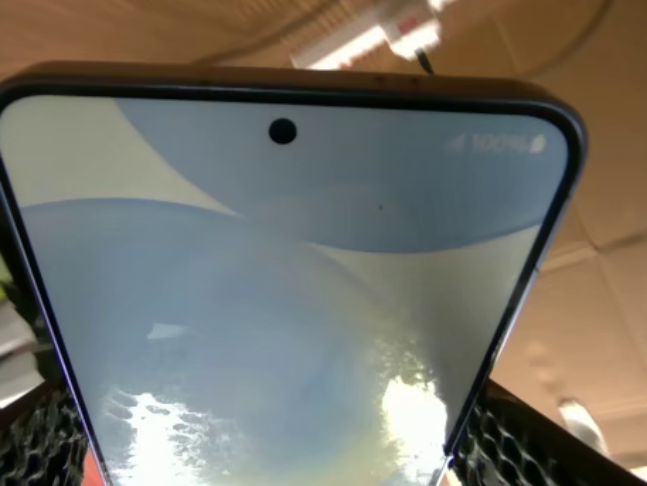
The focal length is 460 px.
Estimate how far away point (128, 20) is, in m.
0.289
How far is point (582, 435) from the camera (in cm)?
86.6
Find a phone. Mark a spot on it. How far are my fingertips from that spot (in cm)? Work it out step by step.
Where the fingertips would meet: at (277, 394), depth ≈ 9.5 cm
Phone: at (285, 223), depth ≈ 6.5 cm
Ahead = object depth − fingertip depth = 6.5 − 9.5 = -3.0 cm
Right of the fingertips ≈ 0.1 cm
Down from the fingertips ≈ -3.5 cm
Straight-line distance = √(ahead² + right² + down²) = √((-3.0)² + 0.1² + (-3.5)²) = 4.6 cm
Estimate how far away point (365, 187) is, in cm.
6.2
